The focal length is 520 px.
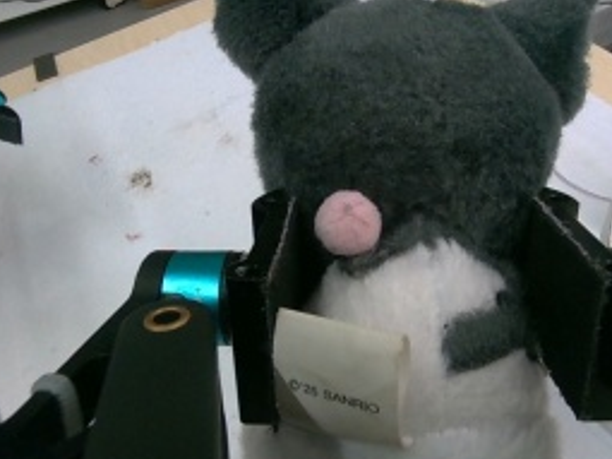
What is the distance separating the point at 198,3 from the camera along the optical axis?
588 millimetres

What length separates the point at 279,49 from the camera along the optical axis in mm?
85

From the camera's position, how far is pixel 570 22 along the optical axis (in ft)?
0.292

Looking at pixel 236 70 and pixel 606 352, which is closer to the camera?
pixel 606 352

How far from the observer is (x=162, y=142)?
0.433 metres

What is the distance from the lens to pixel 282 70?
78mm

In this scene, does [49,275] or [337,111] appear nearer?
[337,111]

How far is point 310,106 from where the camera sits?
7.4 cm

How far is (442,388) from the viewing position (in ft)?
0.238

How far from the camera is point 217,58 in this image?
1.622ft

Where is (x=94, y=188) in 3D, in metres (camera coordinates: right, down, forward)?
(-0.160, -0.032, 0.413)

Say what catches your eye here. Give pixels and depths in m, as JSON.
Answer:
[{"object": "plush", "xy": [411, 159], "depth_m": 0.072}]

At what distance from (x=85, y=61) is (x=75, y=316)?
31.8 centimetres

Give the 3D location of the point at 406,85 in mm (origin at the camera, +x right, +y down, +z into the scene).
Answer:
(14, -20, 71)

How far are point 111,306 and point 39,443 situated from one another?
0.966 feet

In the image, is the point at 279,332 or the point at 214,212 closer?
the point at 279,332

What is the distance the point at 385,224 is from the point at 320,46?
0.028 meters
